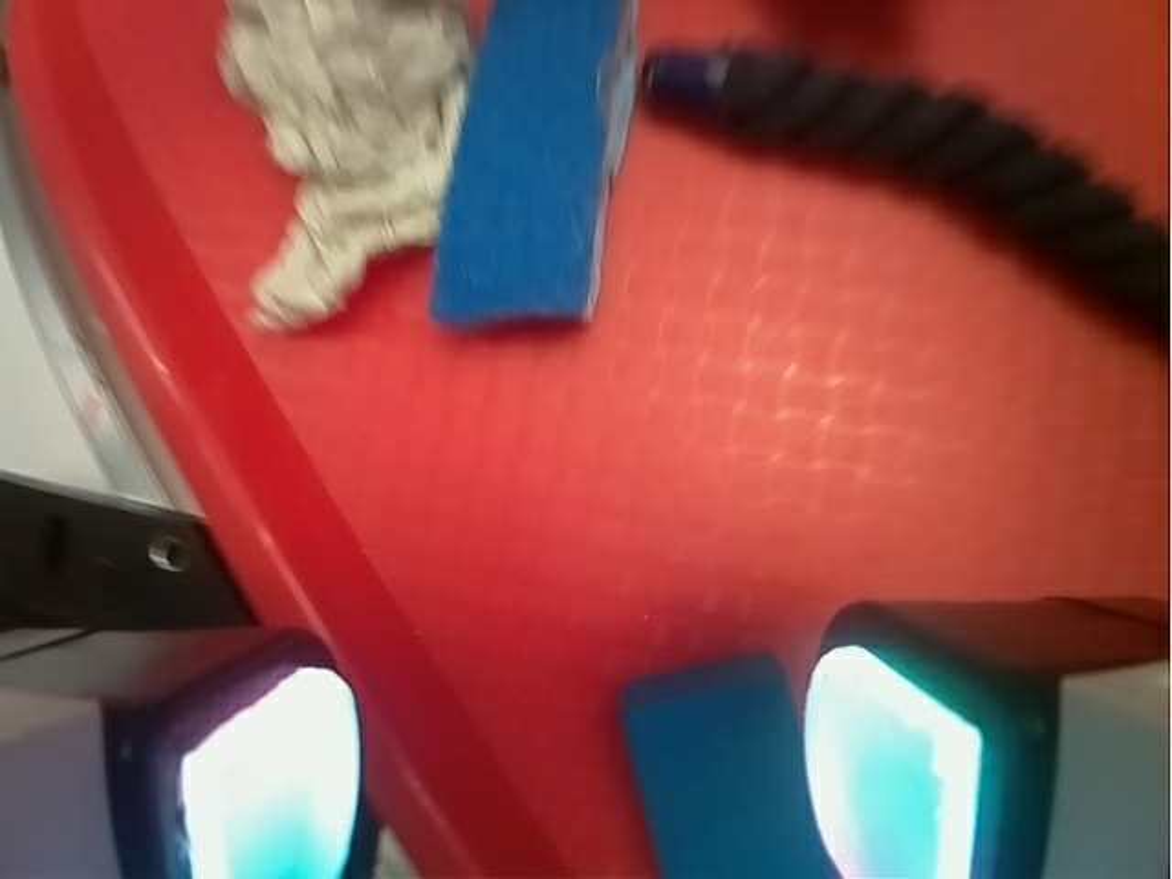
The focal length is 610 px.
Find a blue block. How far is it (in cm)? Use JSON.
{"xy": [539, 154], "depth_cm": 10.9}
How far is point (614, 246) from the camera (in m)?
0.123
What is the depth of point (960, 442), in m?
0.113
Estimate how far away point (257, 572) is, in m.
0.112
